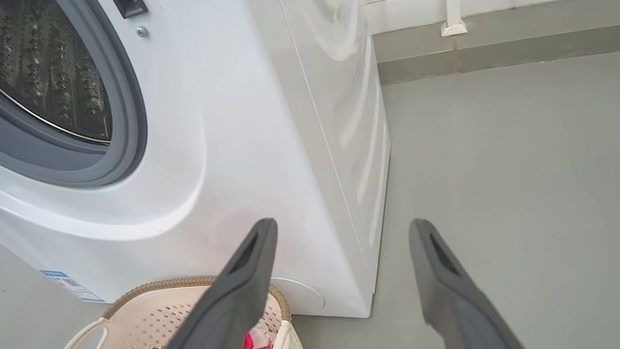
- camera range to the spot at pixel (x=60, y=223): 46cm.
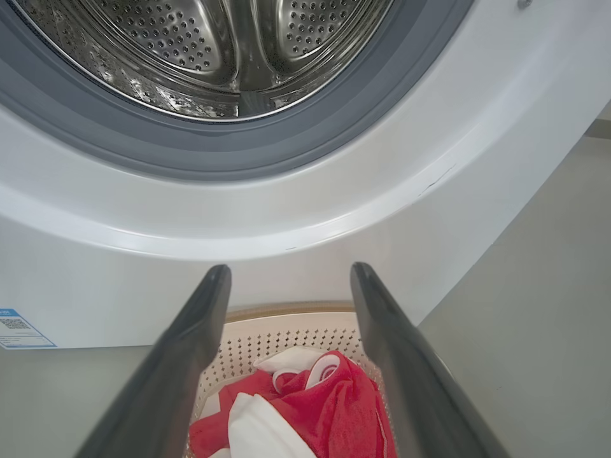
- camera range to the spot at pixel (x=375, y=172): 25cm.
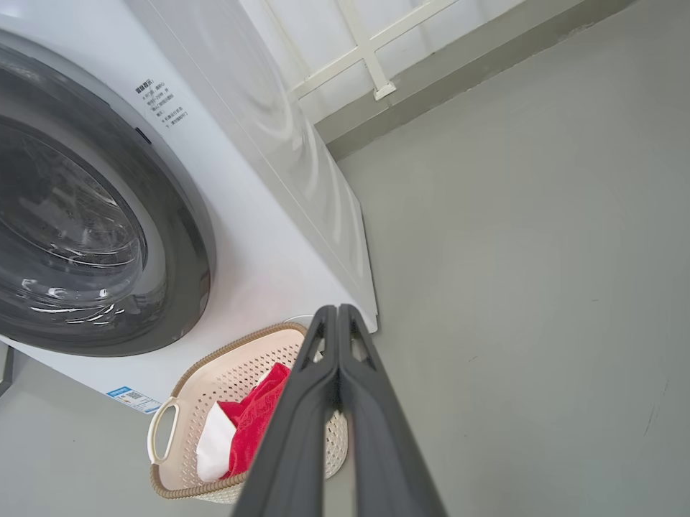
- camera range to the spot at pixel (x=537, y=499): 36cm.
